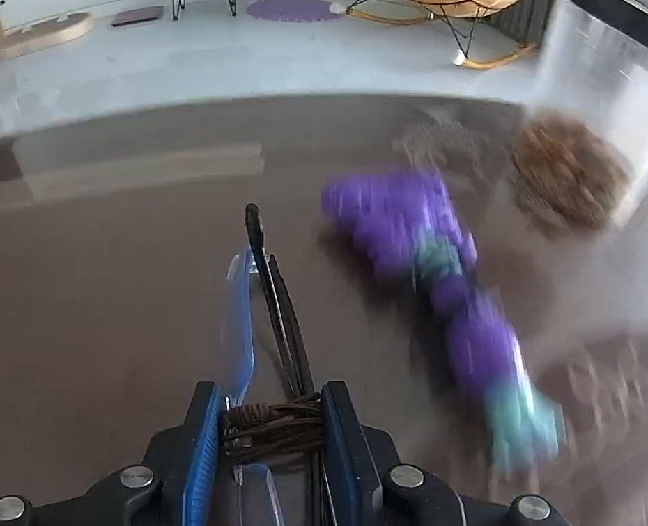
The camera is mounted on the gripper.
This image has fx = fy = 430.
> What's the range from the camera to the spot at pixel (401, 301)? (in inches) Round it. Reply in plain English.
The spot at pixel (401, 301) appears at a camera distance of 6 inches.
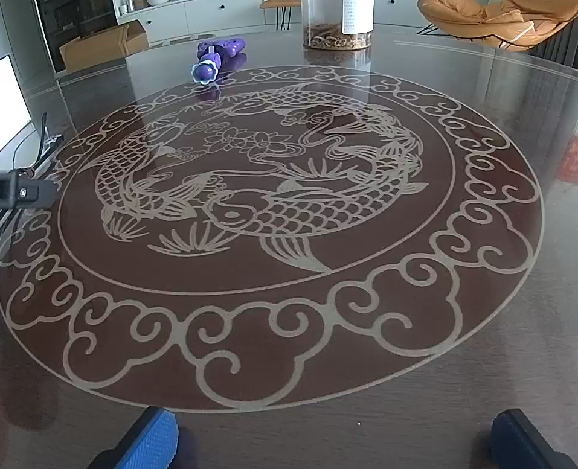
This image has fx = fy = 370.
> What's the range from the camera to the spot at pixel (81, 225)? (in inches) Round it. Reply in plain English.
The spot at pixel (81, 225) appears at a camera distance of 8 inches.
